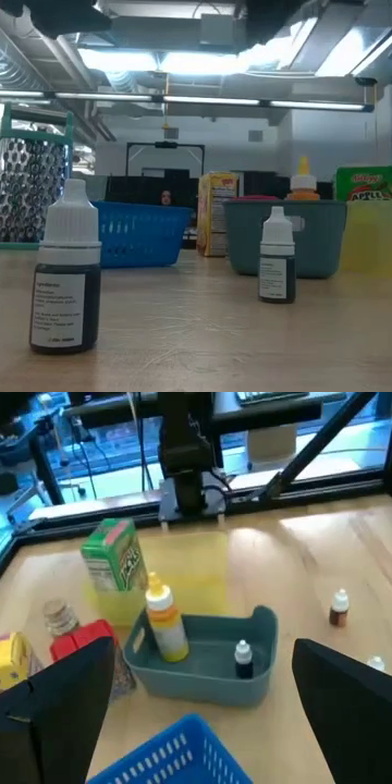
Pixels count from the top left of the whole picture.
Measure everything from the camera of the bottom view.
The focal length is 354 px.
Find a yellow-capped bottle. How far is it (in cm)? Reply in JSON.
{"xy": [165, 622], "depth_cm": 38.0}
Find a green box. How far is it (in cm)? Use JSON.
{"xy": [115, 555], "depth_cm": 43.2}
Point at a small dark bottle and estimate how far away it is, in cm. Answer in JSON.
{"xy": [243, 659], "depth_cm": 36.6}
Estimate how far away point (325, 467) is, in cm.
70.3
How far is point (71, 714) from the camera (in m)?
0.073
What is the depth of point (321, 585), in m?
0.478
